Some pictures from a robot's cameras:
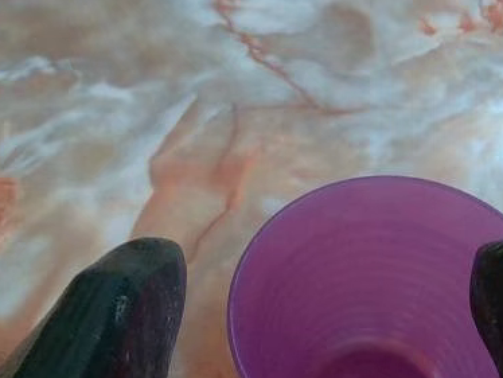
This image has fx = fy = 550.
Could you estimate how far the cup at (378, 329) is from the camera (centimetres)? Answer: 18.2
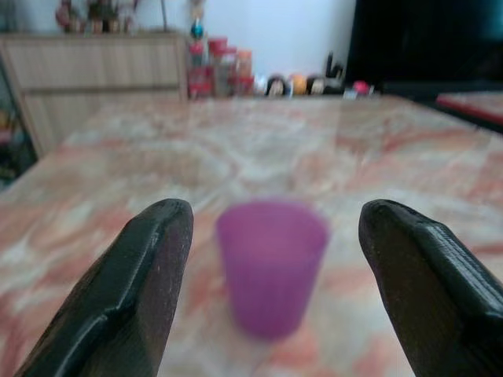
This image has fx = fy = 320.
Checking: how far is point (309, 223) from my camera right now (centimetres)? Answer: 22.5
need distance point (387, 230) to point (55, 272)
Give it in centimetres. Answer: 30.4
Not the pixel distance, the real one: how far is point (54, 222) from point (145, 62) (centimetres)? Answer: 91.7
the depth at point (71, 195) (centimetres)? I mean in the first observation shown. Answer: 27.0
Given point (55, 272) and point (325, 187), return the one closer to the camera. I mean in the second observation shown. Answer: point (55, 272)
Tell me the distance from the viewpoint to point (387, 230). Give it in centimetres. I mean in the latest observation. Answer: 8.7
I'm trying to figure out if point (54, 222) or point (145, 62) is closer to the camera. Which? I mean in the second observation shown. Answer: point (54, 222)
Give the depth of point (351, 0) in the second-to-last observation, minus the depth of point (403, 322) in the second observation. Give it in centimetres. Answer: 27.2
